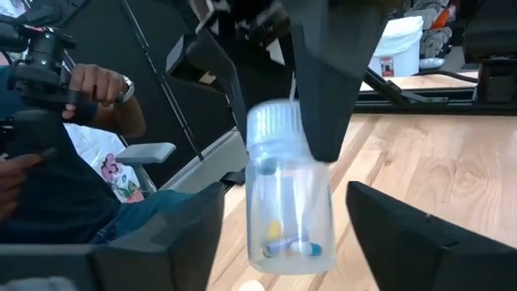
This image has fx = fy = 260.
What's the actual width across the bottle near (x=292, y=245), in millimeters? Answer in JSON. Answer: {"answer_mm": 30}
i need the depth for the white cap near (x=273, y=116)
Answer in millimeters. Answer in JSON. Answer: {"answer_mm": 99}
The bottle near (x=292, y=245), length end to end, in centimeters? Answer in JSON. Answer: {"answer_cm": 6.2}
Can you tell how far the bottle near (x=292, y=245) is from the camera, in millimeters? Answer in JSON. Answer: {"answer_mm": 86}
